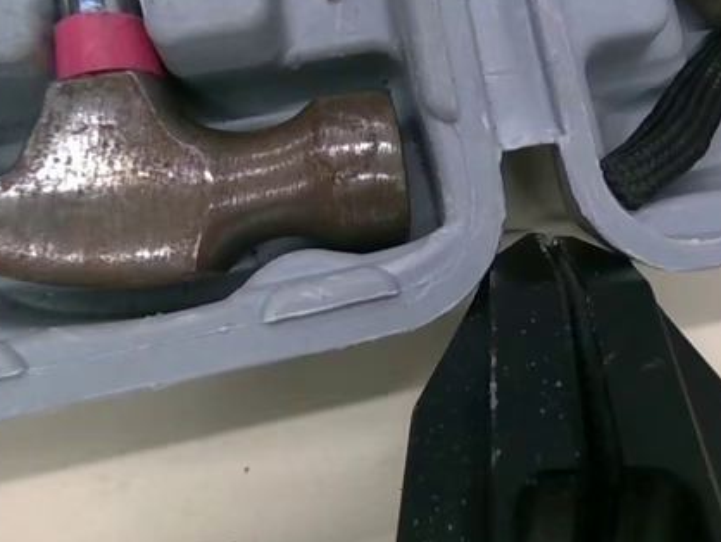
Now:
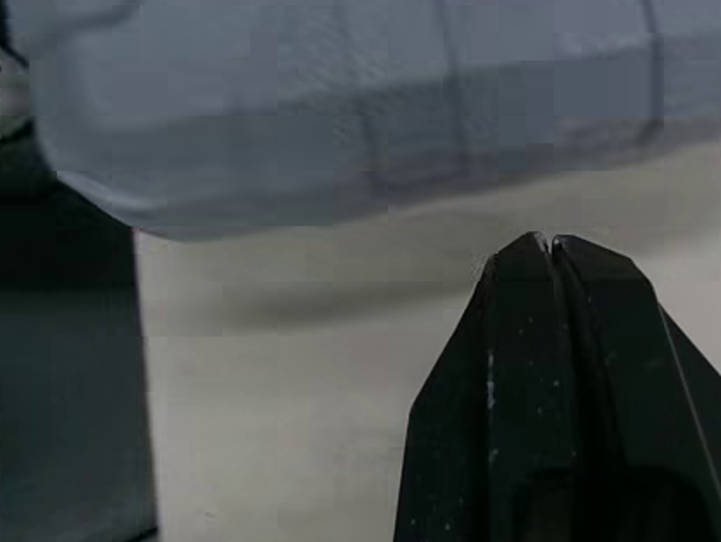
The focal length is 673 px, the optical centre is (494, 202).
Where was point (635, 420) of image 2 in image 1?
on the gripper
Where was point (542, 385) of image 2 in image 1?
on the gripper
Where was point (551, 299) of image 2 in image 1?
on the gripper
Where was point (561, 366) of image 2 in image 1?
on the gripper
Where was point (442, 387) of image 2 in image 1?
on the gripper
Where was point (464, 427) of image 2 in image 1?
on the gripper
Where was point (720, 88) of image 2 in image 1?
moved
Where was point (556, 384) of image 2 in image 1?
on the gripper
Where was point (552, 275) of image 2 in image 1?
on the gripper
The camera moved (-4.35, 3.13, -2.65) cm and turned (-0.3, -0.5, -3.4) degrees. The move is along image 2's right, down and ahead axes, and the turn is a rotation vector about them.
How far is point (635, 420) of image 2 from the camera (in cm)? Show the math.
Same point in image 1: it moves with the camera, so can't triangulate
Depth by eye ≈ 5.8 cm
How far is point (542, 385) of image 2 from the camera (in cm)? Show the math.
Same point in image 1: it moves with the camera, so can't triangulate
Depth by eye ≈ 6.1 cm
